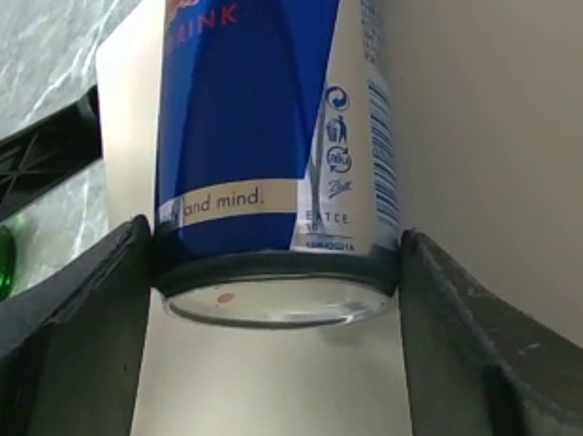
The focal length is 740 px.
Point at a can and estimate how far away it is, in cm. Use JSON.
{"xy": [277, 228], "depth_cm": 12.6}
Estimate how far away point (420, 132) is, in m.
0.172
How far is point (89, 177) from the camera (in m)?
0.342
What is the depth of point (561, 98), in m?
0.148
